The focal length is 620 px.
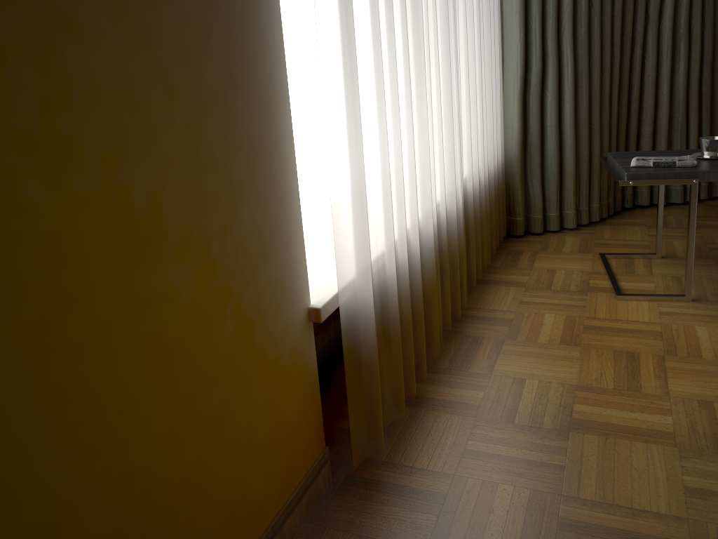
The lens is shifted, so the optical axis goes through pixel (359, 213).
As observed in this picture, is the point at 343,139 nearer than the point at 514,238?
Yes

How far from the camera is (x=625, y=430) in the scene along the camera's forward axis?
1674 millimetres

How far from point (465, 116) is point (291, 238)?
4.42 feet

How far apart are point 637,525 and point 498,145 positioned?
2048 mm

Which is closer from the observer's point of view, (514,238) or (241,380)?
(241,380)

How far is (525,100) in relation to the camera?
3293mm

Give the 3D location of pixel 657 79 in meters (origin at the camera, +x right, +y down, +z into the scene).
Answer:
(1.76, -0.79, 3.65)

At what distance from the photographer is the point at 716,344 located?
2.09m

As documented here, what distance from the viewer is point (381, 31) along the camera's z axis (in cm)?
161

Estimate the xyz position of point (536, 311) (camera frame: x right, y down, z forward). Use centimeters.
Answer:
(71, 39, 247)

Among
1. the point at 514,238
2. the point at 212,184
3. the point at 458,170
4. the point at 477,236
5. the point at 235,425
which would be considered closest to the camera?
the point at 212,184

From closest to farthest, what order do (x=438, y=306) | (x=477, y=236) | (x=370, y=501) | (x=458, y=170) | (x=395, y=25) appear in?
(x=370, y=501)
(x=395, y=25)
(x=438, y=306)
(x=458, y=170)
(x=477, y=236)

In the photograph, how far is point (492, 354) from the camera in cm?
215

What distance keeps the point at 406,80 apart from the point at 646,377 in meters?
1.18

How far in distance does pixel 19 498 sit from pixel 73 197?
0.37 meters

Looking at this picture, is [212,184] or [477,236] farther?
[477,236]

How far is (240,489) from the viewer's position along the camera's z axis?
3.91 feet

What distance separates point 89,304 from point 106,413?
0.16 meters

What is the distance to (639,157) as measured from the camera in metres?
2.59

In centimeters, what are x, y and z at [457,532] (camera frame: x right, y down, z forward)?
(22, 70, 137)

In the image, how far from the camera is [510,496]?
4.80 feet

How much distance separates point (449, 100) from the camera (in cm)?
216

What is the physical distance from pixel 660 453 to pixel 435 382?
67 cm
